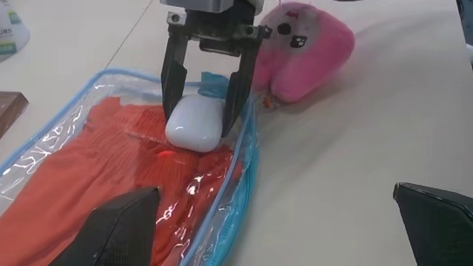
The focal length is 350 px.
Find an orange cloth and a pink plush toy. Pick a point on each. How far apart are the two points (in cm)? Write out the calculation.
Orange cloth: at (120, 153), depth ≈ 27.5 cm
Pink plush toy: at (310, 44), depth ≈ 30.5 cm
Offset in the image plane ≈ 18.8 cm
Depth offset = 30.5 − 27.5 = 3.0 cm
Distance = √(offset in the image plane² + depth offset²) = √(18.8² + 3.0²) = 19.0 cm
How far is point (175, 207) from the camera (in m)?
0.237
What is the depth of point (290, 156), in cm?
28.0
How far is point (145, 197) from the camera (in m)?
0.088
